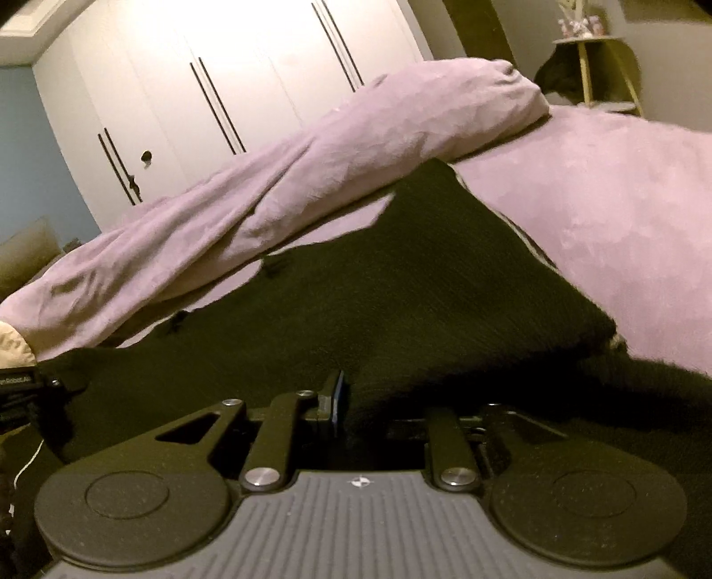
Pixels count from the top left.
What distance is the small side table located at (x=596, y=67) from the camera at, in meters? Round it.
1.18
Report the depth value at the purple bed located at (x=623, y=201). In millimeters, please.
195
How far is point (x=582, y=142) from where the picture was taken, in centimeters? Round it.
31
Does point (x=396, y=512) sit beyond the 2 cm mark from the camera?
Yes.
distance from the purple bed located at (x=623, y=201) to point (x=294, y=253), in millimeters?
312
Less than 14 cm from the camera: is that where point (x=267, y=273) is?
No.
